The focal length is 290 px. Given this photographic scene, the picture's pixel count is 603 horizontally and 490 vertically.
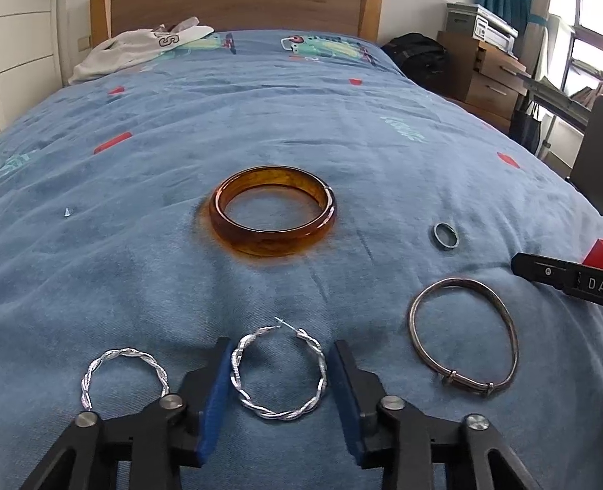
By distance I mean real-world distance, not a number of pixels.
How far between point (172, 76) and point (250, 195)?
1.858 feet

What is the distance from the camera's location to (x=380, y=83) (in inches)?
25.58

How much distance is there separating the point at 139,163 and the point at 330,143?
6.75 inches

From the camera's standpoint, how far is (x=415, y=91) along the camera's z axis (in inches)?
26.30

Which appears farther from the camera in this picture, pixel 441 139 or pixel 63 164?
pixel 441 139

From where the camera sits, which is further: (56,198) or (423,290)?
(56,198)

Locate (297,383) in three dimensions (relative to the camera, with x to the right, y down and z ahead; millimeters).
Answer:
(-1, 53, 103)

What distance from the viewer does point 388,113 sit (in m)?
0.41

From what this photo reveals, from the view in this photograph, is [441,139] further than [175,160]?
Yes

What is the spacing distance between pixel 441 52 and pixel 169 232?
178.7cm

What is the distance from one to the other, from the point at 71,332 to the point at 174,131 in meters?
0.23

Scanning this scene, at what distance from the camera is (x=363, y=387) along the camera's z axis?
0.08m

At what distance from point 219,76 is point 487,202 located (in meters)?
0.53

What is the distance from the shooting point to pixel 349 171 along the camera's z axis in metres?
0.22

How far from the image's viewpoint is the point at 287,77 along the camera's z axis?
0.54 m

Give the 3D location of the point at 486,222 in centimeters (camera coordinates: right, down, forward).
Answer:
(15.2, -2.2, 20.4)

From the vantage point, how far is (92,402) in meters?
0.08

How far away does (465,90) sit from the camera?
1.32 meters

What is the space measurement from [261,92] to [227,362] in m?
0.41

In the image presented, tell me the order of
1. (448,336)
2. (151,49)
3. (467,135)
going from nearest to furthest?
(448,336) → (467,135) → (151,49)

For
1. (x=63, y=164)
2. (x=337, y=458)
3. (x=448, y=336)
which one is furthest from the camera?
(x=63, y=164)

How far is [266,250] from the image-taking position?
148 mm

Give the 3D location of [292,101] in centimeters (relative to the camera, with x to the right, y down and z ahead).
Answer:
(-1.0, -20.3, 37.7)
